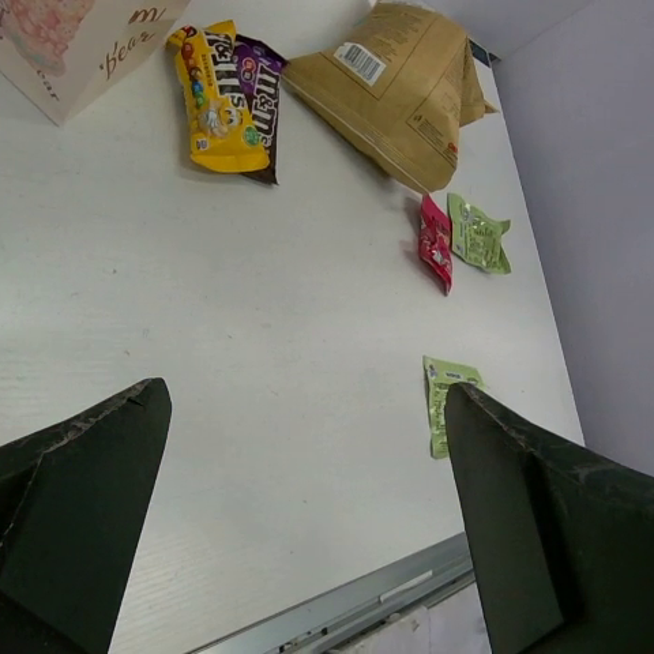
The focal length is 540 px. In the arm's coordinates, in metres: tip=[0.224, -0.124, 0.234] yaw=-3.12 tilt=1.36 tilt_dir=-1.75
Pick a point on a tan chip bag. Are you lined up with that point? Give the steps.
Tan chip bag: pixel (398, 89)
Where the gripper would land if lowered straight down: (47, 471)
Offset right in the picture ≈ 0.212 m
Offset up in the picture ≈ 0.364 m
Picture right, in the arm's axes = (cos(yaw), sin(yaw)) = (cos(-3.12), sin(-3.12)) = (-1.000, -0.022)
Picture up, in the arm's axes = (-sin(yaw), cos(yaw)) = (0.022, -1.000)
Move = offset right · picture right + offset up · picture up = 0.212 · (-1.000, -0.022) + 0.364 · (0.022, -1.000) = (-0.204, -0.369) m
Goal = tip + move = (0.224, -0.124) + (-0.204, -0.369) = (0.020, -0.493) m
Length of the move = √((-0.204)² + (-0.369)²) = 0.422 m
Lined up (within 0.02 m)? 0.422 ≥ 0.02, so no
